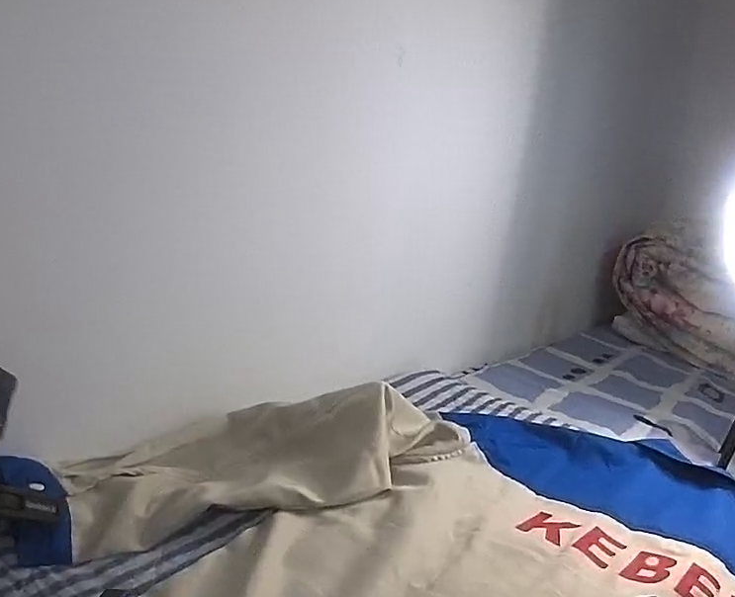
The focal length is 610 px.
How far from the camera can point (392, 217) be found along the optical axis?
0.817 m

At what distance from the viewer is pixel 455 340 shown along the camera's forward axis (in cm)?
100.1

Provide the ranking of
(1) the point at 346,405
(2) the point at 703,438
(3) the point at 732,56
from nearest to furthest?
1. (1) the point at 346,405
2. (2) the point at 703,438
3. (3) the point at 732,56

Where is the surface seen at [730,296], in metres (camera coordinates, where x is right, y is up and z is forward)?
(0.775, 0.039, 1.158)

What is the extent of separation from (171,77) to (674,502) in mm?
679

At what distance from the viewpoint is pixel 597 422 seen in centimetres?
83.3

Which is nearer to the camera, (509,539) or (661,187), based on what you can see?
(509,539)

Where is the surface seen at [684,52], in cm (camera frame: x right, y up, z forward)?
(85.0, 72.0, 143.8)

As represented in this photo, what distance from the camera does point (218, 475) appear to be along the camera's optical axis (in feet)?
1.831

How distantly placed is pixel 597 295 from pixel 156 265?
1.104m

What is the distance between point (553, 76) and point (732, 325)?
25.40 inches

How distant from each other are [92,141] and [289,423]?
0.349m

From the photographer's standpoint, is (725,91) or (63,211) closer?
(63,211)

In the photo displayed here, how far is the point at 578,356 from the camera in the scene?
115.4 cm

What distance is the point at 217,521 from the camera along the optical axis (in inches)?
19.78

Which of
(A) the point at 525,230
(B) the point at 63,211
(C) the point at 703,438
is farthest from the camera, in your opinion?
(A) the point at 525,230

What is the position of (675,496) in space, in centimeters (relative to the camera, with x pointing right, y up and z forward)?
(34.8, -20.9, 60.1)

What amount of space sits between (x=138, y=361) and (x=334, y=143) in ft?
1.091

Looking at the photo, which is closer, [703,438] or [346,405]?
[346,405]

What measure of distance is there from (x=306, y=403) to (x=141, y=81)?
1.225 feet

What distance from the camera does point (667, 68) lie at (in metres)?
1.375

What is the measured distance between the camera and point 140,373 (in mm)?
599

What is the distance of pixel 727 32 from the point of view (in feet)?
4.496
